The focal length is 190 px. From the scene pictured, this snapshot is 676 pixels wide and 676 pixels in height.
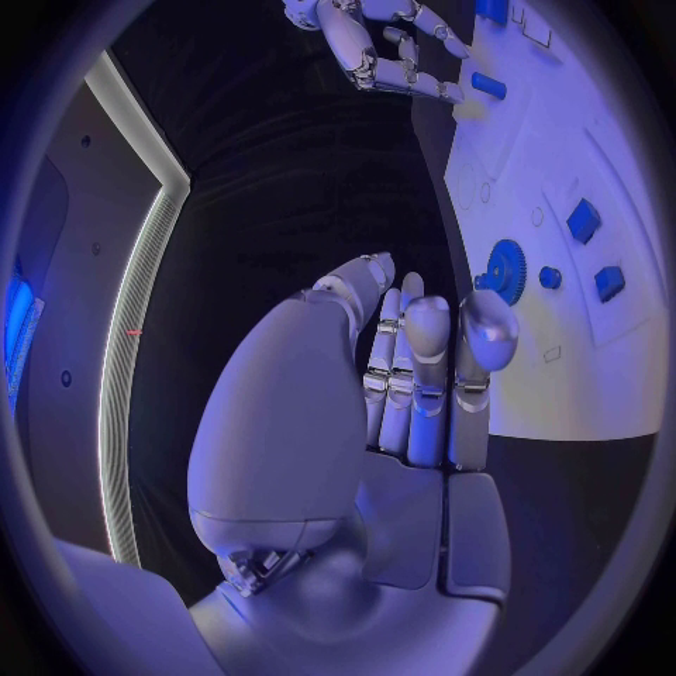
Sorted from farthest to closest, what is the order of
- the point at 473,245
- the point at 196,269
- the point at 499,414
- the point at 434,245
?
1. the point at 196,269
2. the point at 434,245
3. the point at 473,245
4. the point at 499,414

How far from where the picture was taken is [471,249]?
0.792ft

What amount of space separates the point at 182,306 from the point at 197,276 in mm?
154

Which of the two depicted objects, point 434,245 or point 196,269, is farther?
point 196,269

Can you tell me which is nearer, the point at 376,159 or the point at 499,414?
the point at 499,414

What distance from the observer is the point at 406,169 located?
2.410 ft

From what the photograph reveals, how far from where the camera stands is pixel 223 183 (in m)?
0.959

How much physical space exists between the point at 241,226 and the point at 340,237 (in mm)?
538

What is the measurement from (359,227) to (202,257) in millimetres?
854

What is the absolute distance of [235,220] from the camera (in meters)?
0.862

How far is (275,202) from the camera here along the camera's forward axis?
0.828 m

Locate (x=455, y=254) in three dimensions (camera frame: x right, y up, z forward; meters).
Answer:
(0.204, 0.121, 0.294)

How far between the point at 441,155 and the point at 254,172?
1.069 metres

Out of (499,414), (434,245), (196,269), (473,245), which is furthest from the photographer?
(196,269)

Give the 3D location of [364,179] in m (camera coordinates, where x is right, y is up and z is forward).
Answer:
(0.104, 0.581, 0.759)

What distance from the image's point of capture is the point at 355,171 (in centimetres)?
77.6

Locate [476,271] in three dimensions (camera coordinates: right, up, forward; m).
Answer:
(0.195, 0.078, 0.229)

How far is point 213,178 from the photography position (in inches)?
39.45

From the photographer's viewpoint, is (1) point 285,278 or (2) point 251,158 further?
(2) point 251,158

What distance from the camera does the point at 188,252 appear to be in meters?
0.896

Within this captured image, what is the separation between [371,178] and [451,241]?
2.070ft

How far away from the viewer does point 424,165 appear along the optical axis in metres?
0.718

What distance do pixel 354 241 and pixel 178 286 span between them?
1.003m
